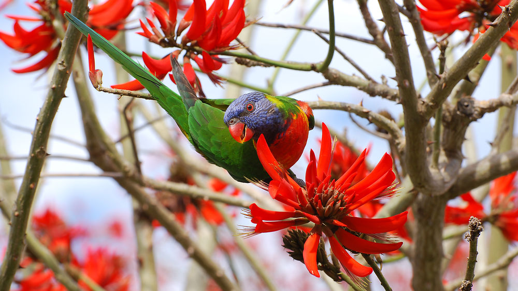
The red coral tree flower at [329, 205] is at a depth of 506 mm.
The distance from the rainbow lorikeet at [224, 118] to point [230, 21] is 91 mm.
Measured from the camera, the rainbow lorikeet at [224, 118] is 638 mm away.
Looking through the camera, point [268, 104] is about 635 mm away.
